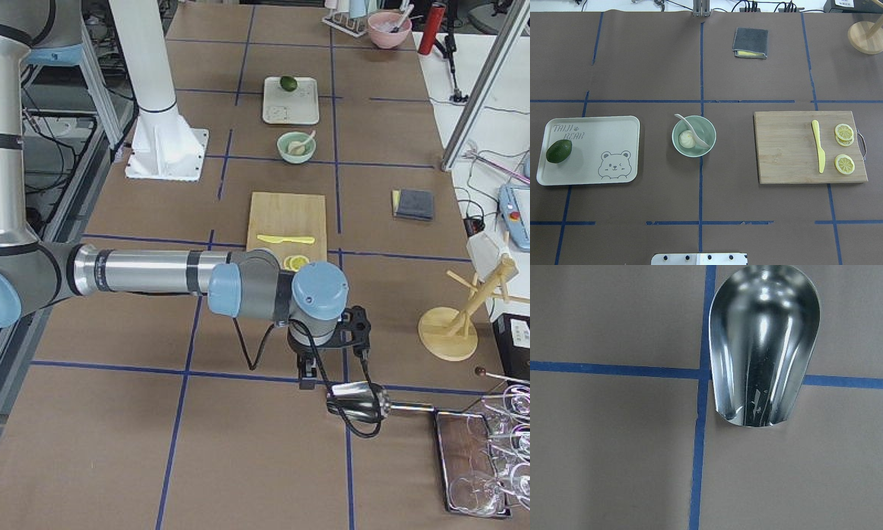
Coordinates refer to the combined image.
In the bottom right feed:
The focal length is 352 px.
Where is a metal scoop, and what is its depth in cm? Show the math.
Position in the image: (766, 352)
Edges: (709, 332), (817, 332)
Size in the image = 817 - 709 = 108 px
Real size: about 9.5 cm
Depth = focal length * real size / size in the image = 352 * 9.5 / 108 = 31.0 cm
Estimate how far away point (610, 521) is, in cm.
36.4
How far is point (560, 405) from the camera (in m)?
0.37
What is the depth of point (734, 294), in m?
0.31
